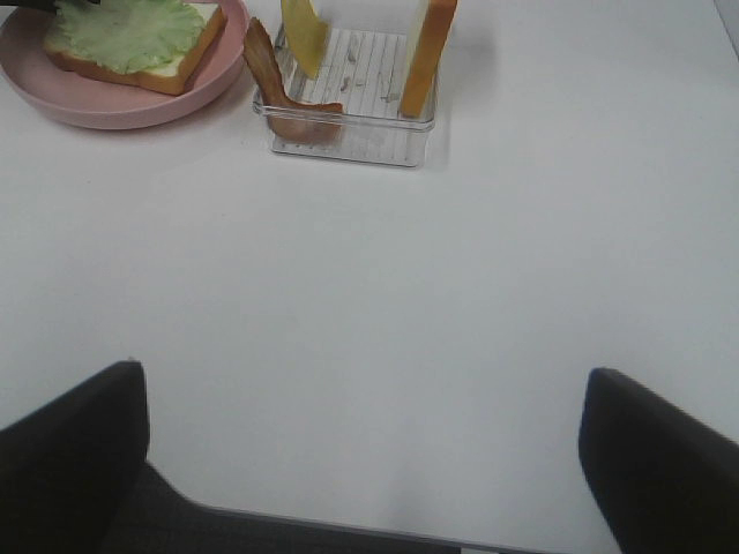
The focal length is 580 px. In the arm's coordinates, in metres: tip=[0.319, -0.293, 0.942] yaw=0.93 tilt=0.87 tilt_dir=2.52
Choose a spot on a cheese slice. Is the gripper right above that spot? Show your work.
Cheese slice: pixel (306, 34)
Going straight down, the gripper lands at: (370, 511)
Gap right in the image ≈ -0.053 m
Gap up in the image ≈ 0.380 m
Image right, in the arm's axes = (cos(yaw), sin(yaw)) = (cos(0.93), sin(0.93)) = (0.598, 0.802)
Image up, in the arm's axes = (-sin(yaw), cos(yaw)) = (-0.802, 0.598)
Move = gap right × image right + gap up × image up = -0.053 × (0.598, 0.802) + 0.380 × (-0.802, 0.598) = (-0.336, 0.185) m
Target = tip + move = (0.319, -0.293) + (-0.336, 0.185) = (-0.017, -0.108) m
Distance to move = √((-0.336)² + 0.185²) = 0.384 m
Lined up (within 0.02 m)? 0.384 ≥ 0.02, so no
